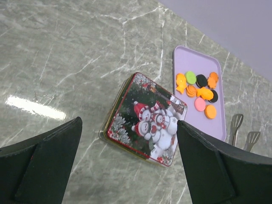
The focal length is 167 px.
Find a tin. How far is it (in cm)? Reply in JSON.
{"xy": [128, 127], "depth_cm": 34.7}
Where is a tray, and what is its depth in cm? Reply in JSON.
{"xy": [189, 60], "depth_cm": 56.3}
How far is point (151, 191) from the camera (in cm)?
41.5
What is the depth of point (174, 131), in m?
0.40
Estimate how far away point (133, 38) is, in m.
0.48
